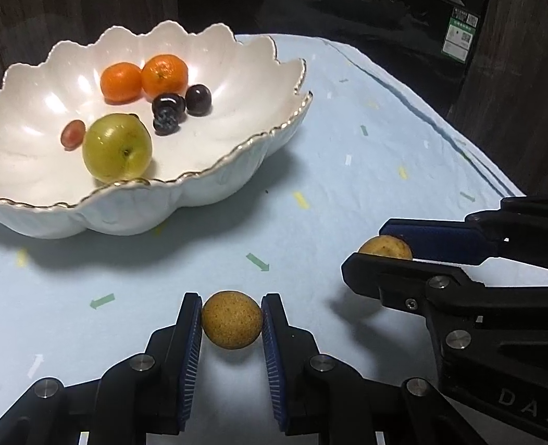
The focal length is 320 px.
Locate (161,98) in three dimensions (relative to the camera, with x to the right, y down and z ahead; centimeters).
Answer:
(-9.2, -10.6, 24.3)

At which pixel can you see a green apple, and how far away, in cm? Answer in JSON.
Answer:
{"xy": [116, 148], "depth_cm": 17.6}

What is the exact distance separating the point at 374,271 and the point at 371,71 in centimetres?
35.6

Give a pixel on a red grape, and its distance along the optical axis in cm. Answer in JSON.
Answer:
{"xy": [72, 132], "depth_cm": 21.8}

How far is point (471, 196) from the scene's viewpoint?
24.5 cm

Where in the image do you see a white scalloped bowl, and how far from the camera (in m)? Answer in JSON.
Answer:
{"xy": [27, 149], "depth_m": 0.212}

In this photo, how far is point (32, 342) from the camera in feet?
0.416

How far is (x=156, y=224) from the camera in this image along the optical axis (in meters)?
0.158

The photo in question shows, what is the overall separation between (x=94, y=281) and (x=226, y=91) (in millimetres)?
212

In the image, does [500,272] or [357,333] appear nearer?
[357,333]

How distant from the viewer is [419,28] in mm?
410

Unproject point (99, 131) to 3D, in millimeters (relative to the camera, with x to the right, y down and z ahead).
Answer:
(-107, -57, 171)

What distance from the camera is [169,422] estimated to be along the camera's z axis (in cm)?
6.3

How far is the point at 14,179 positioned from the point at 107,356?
160 mm

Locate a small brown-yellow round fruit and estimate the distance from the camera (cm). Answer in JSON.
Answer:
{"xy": [233, 319], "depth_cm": 10.7}

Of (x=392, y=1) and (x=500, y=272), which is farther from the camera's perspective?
(x=392, y=1)

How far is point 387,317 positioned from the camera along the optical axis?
0.167 meters

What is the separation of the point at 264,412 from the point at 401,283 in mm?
83

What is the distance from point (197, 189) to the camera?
15.0 centimetres

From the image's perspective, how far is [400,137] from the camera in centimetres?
29.0

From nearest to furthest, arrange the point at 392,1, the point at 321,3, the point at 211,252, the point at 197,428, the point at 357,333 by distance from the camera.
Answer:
1. the point at 197,428
2. the point at 357,333
3. the point at 211,252
4. the point at 392,1
5. the point at 321,3
